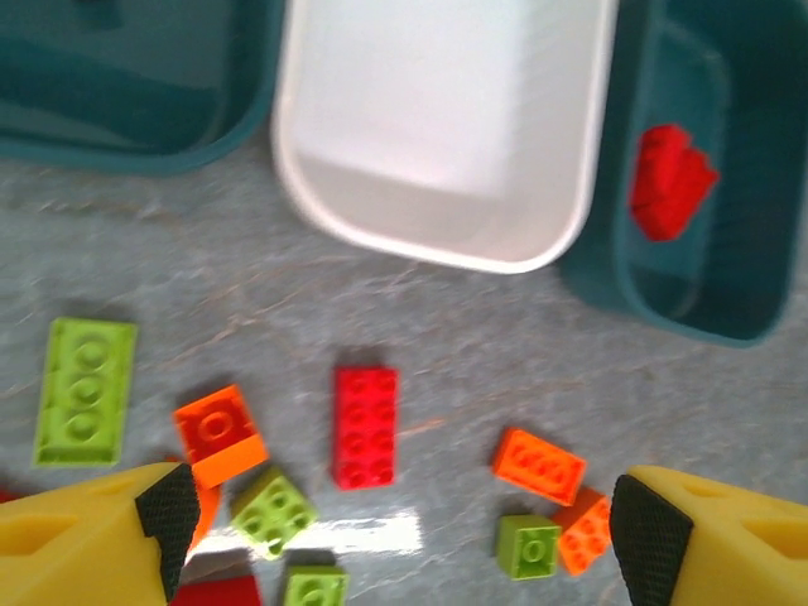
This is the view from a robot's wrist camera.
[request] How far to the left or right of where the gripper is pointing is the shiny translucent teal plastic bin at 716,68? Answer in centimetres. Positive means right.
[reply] 24.2
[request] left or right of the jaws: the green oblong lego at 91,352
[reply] left
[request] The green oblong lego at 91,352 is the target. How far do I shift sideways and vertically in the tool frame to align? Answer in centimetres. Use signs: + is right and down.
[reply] [-14.0, 4.4]
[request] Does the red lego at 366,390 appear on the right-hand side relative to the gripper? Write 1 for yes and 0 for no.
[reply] 0
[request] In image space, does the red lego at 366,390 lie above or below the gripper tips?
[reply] above
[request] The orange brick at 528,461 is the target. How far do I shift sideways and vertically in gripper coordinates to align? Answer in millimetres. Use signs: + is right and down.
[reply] [79, 155]
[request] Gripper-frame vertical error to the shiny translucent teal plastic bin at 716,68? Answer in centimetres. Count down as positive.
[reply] -7.0
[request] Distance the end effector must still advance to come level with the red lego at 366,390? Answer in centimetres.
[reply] 14.8
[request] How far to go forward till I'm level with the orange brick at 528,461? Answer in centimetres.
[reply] 17.2
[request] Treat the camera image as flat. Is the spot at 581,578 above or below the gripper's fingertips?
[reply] below
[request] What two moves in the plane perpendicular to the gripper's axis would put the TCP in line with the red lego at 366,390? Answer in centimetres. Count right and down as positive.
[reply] [-2.0, 8.4]
